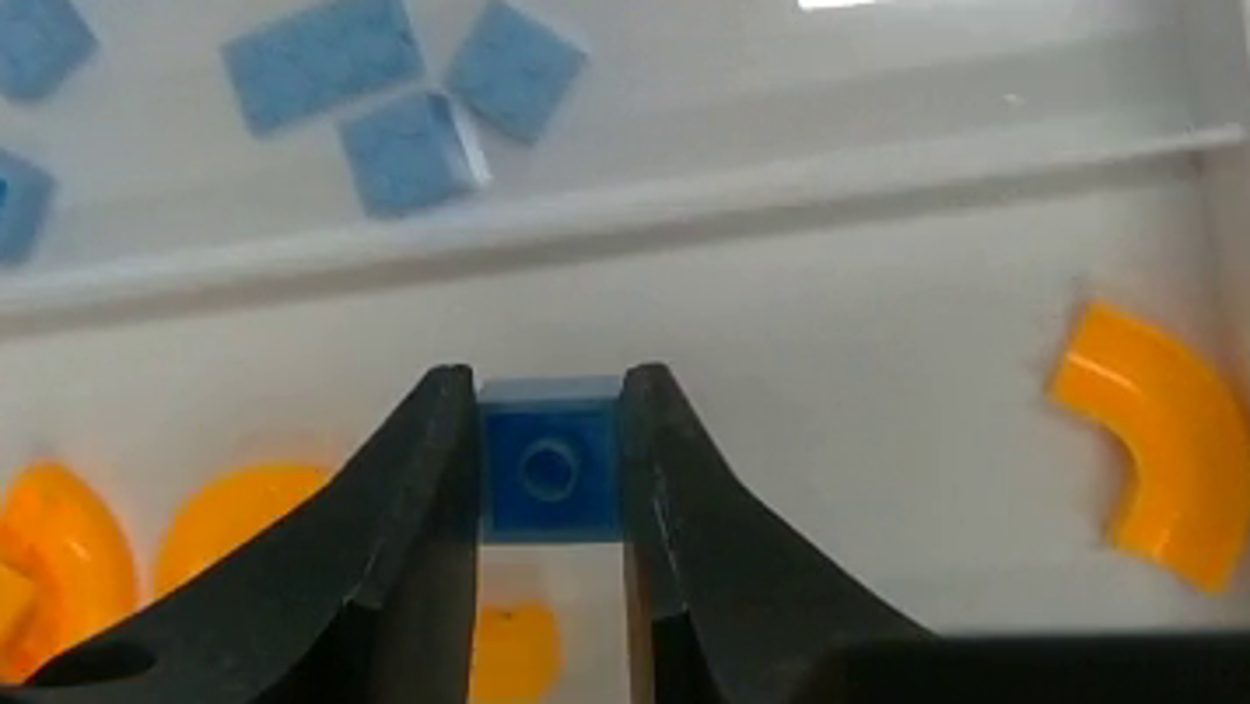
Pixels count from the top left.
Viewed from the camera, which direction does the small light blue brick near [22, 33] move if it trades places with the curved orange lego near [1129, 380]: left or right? Right.
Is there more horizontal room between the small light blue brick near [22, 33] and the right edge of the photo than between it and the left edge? Yes.
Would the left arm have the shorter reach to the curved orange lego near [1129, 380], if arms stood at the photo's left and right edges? No.
